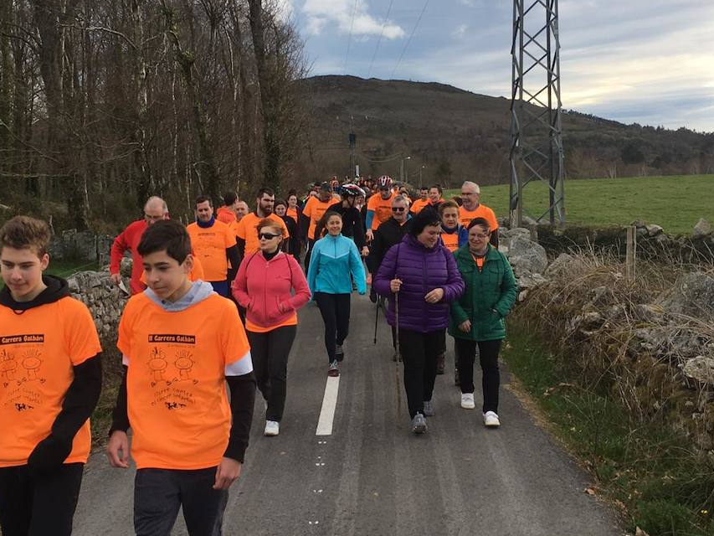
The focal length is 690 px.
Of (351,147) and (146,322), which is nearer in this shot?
(146,322)

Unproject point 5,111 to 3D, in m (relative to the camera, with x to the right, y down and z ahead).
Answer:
(-12.86, -5.68, 23.43)

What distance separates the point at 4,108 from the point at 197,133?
9.61 m

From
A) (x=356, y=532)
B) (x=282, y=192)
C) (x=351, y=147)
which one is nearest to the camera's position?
(x=356, y=532)

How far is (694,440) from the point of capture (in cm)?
569

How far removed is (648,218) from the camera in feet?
97.3

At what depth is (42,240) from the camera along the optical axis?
10.0 ft

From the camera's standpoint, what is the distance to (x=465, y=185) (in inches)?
353

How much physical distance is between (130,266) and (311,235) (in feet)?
13.0

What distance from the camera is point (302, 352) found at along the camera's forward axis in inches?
387

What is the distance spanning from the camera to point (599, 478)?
5.64 metres

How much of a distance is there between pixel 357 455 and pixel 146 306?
10.7 feet

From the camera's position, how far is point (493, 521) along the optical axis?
15.9 ft

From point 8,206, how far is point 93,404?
23541 mm

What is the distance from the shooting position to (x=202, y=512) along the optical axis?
3.15 meters

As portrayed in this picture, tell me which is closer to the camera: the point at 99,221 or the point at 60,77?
the point at 60,77

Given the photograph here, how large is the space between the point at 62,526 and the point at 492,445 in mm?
4099

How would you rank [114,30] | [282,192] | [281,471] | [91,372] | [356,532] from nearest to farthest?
[91,372] → [356,532] → [281,471] → [114,30] → [282,192]

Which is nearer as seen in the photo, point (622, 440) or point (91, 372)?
point (91, 372)

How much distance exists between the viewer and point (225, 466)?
311 centimetres

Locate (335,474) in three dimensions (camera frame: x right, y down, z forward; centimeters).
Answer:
(-19, 163, 561)

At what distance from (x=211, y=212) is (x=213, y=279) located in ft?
2.69

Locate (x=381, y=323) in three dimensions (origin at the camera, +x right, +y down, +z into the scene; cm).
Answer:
(37, 90, 1154)
